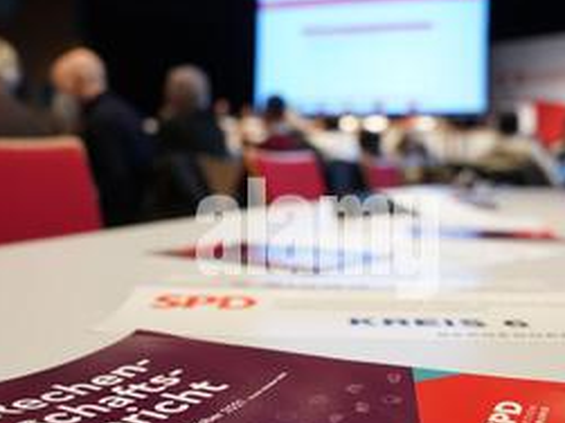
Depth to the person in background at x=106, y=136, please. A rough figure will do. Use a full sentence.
The range from the camera to the person in background at x=106, y=136 is 4.6 metres.
